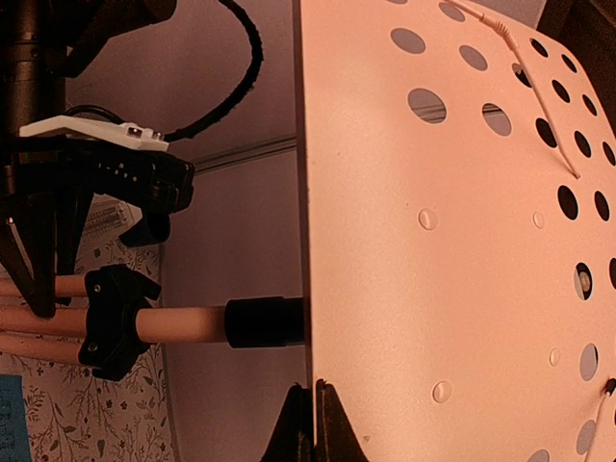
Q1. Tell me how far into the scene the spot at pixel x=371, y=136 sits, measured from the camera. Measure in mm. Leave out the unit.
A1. 127

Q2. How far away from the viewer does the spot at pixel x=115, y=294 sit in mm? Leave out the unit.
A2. 145

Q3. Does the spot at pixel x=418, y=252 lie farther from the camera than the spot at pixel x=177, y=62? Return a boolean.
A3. False

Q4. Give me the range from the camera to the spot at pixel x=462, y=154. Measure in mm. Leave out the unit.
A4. 135

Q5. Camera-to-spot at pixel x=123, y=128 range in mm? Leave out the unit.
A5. 127

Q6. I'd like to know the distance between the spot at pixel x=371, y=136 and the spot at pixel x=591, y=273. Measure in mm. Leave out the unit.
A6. 150

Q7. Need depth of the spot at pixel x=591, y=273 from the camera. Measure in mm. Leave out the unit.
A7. 137

